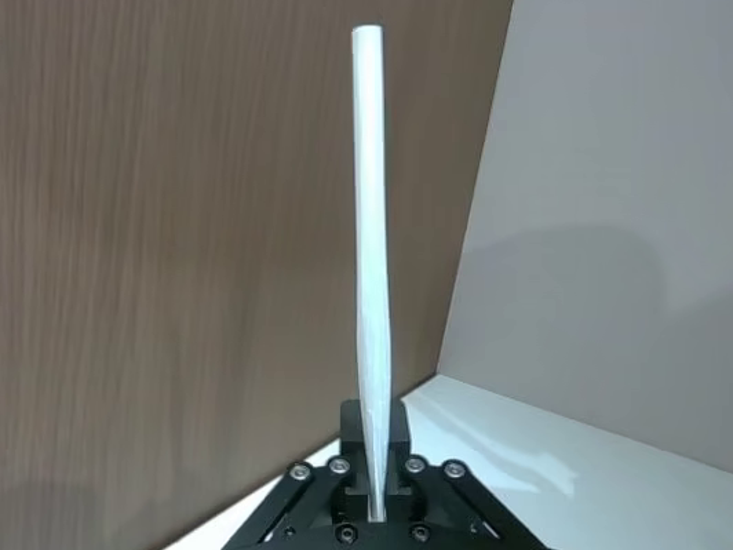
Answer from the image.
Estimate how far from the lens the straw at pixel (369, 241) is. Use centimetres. ~16.0 centimetres
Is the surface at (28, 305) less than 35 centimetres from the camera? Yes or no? yes
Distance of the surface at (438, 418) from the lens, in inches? ~25.0 inches
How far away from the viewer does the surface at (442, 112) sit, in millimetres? ~548 millimetres
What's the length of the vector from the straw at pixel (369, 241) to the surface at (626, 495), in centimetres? ~50.4 centimetres
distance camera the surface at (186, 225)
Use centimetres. ~29.8 centimetres
